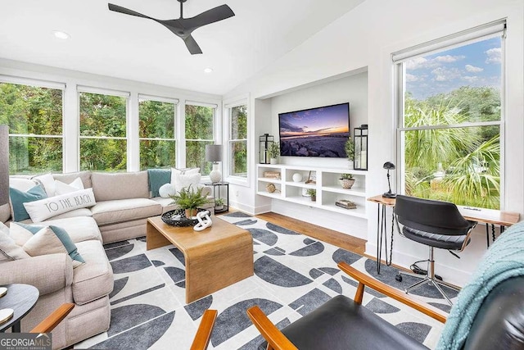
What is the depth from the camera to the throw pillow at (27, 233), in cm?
165.8
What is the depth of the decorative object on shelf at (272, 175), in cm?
469.9
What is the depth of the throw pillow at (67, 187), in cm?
329.5
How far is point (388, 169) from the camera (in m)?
2.578
